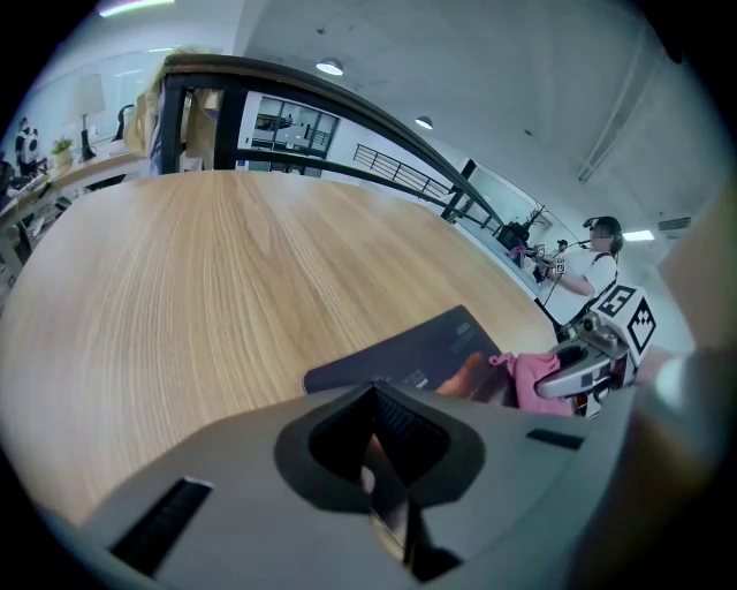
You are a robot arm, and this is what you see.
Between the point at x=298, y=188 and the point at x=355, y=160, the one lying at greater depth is the point at x=355, y=160.
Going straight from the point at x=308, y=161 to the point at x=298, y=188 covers 26.1 centimetres.
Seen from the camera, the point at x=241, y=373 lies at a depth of 8.3 centimetres.
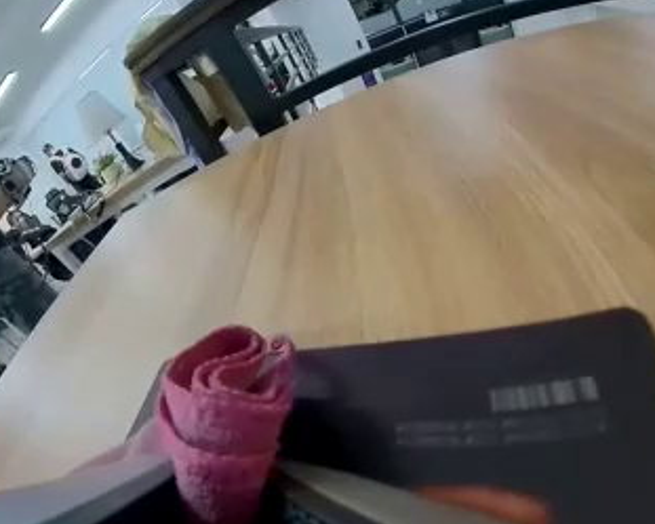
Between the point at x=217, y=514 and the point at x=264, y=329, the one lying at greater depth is the point at x=264, y=329.
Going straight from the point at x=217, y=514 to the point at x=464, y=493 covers 7.6 centimetres.
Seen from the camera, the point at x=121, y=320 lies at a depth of 24.3 centimetres.
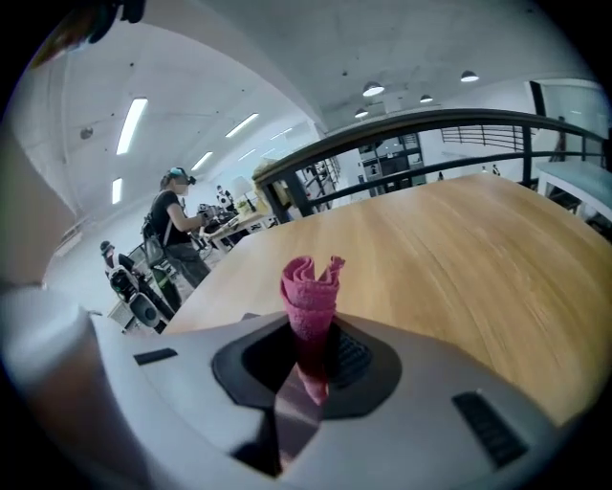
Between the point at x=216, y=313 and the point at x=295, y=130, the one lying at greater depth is the point at x=295, y=130.
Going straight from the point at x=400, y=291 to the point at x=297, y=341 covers 16.6 centimetres.
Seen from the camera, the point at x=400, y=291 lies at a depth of 18.0 centimetres.
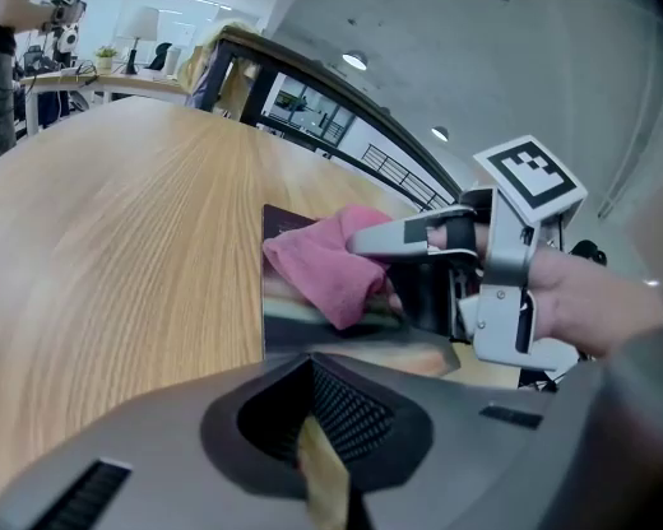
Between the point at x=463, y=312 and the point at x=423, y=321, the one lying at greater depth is the point at x=423, y=321.
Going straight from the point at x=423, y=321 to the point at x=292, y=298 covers 11.4 centimetres.
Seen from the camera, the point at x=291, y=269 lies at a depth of 14.6 centimetres.
